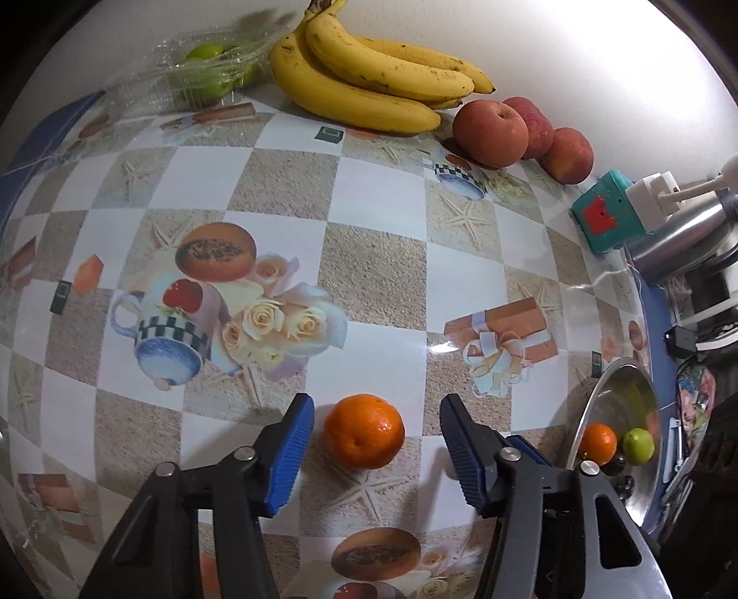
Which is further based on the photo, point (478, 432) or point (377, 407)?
point (377, 407)

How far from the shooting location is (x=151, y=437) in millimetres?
110

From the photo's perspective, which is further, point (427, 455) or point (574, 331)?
point (574, 331)

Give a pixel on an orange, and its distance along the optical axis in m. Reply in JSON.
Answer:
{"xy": [365, 431], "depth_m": 0.115}

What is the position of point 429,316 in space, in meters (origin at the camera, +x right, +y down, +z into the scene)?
(0.034, -0.005, 0.171)

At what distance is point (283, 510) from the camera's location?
121 millimetres

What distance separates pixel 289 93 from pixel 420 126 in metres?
0.118

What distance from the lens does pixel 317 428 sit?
139 mm

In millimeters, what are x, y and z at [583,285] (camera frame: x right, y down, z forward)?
(213, -39, 228)

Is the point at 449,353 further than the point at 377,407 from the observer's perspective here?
Yes

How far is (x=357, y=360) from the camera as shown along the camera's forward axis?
6.02 inches

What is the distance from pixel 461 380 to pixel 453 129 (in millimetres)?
231

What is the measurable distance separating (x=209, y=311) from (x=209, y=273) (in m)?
0.023

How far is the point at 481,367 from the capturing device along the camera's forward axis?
17.2 centimetres

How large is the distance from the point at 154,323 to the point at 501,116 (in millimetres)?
319

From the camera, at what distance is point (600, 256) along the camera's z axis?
0.857 ft

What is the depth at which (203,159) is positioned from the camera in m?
0.157

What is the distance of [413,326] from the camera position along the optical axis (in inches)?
6.57

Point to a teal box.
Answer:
[609,214]

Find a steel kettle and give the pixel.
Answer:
(678, 244)
